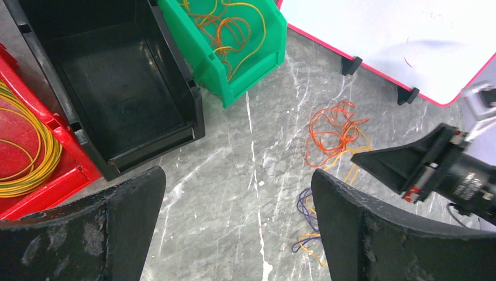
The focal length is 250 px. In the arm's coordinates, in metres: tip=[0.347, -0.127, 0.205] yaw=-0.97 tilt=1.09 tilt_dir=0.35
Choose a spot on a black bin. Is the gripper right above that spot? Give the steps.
Black bin: pixel (100, 41)
Going straight down, the gripper lands at: (177, 174)
Offset right in the image ≈ -0.099 m
Offset up in the image ≈ 0.156 m
Image right, in the arm's axes = (cos(yaw), sin(yaw)) = (cos(-0.97), sin(-0.97)) = (0.565, -0.825)
Image up, in the arm's axes = (-sin(yaw), cos(yaw)) = (0.825, 0.565)
Move = offset right × image right + offset up × image up = -0.099 × (0.565, -0.825) + 0.156 × (0.825, 0.565) = (0.073, 0.170) m
New position = tip + move = (0.347, -0.127) + (0.073, 0.170) = (0.420, 0.043) m
Length of the move = √(0.073² + 0.170²) = 0.185 m
Lined up (within 0.02 m)? 0.185 ≥ 0.02, so no
